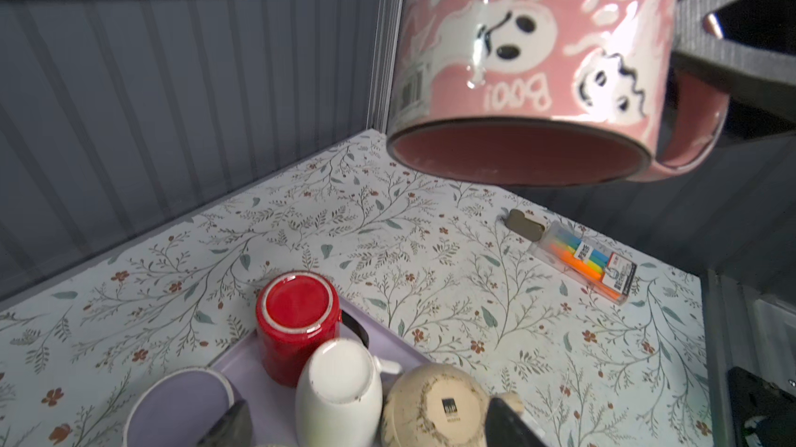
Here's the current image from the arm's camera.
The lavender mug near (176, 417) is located 8.2 in from the end effector's fingertips.
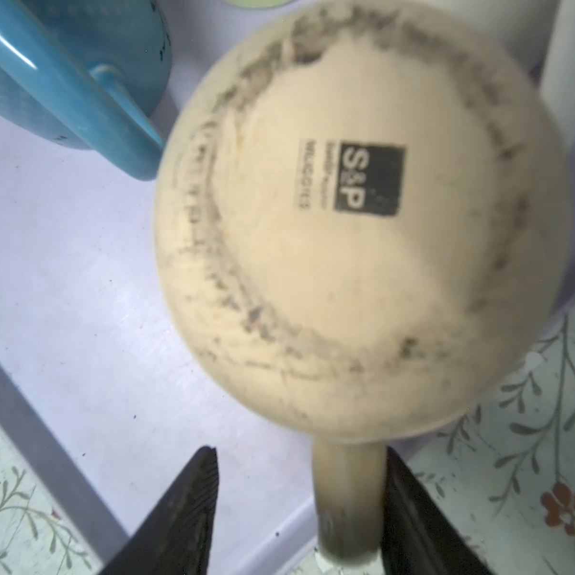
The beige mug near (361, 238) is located 2.8 in from the end effector's fingertips.
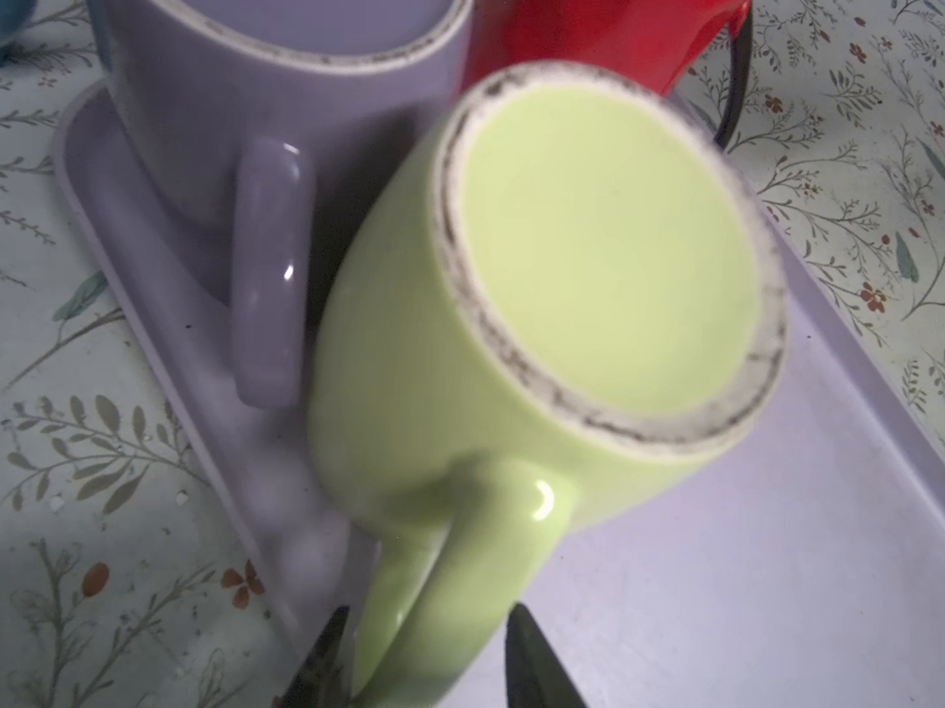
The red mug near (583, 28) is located 6.6 in from the end effector's fingertips.
